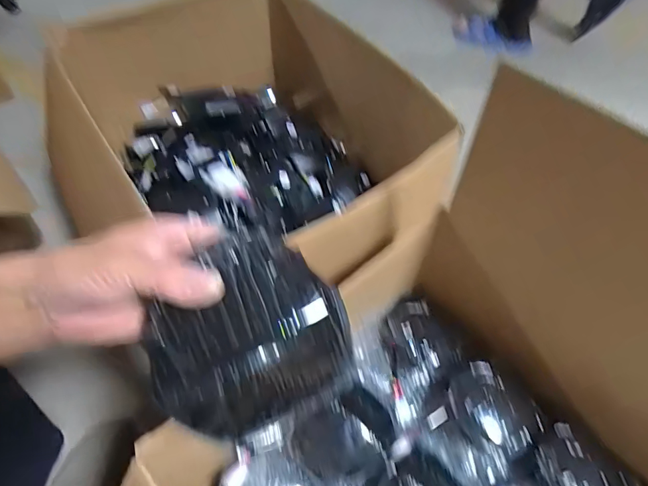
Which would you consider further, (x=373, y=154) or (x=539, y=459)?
(x=373, y=154)

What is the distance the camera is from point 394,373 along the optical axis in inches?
24.92

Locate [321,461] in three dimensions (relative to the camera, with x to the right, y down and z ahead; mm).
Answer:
(-3, 266, 535)

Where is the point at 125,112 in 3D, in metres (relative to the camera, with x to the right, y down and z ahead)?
(-0.554, -0.366, 1.229)

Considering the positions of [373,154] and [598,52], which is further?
[598,52]

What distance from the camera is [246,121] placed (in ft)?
3.188

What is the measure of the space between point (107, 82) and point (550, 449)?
4.074 feet

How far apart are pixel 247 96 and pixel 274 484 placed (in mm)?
839

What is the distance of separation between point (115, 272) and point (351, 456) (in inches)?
15.47

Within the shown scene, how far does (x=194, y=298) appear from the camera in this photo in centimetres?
26.2

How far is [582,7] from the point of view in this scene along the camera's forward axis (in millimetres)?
1386

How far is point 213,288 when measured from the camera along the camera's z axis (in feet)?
0.874

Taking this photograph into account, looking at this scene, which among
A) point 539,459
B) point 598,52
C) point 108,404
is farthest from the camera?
point 598,52

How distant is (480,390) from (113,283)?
1.559ft

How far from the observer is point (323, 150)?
1.069 metres

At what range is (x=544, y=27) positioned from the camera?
1409mm

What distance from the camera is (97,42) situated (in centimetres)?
103.2

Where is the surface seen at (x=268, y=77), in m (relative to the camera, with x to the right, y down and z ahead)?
(-0.138, -0.410, 1.076)

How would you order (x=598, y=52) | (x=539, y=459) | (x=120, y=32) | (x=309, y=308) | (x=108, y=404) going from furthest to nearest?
1. (x=598, y=52)
2. (x=120, y=32)
3. (x=108, y=404)
4. (x=539, y=459)
5. (x=309, y=308)

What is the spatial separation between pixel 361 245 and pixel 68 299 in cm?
36.0

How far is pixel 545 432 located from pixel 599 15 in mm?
1469

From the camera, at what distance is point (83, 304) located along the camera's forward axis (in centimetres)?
27.9

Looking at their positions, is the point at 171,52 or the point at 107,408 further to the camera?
the point at 171,52
